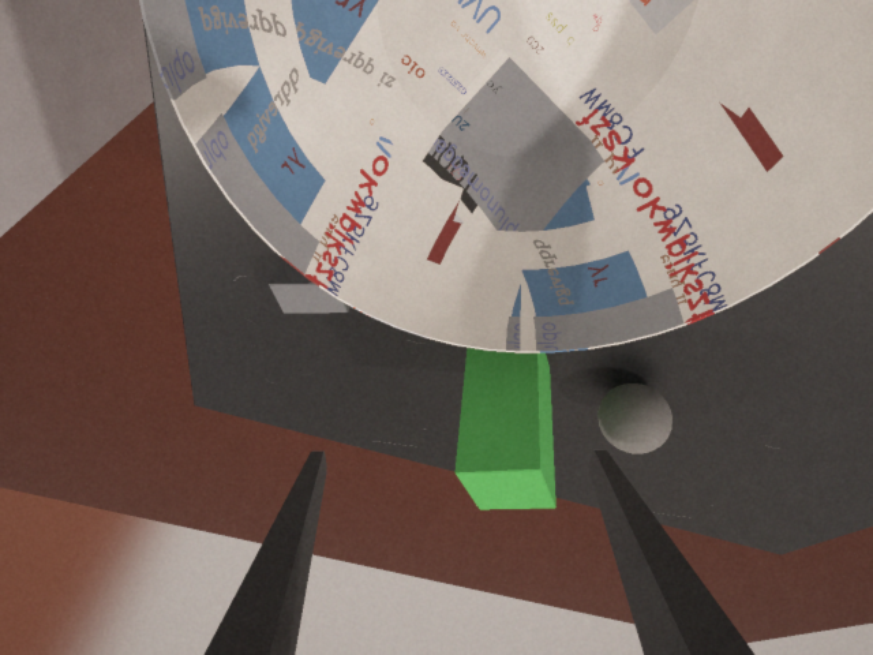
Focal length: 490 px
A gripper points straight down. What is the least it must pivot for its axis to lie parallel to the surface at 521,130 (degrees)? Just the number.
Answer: 90
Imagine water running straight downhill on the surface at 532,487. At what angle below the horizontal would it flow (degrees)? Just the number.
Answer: 0
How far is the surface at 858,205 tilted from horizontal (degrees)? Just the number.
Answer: 89
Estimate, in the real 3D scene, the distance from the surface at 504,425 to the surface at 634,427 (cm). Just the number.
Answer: 12.2
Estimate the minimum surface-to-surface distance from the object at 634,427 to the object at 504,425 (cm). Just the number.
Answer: 4.6
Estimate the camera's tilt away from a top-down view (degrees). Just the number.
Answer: 49
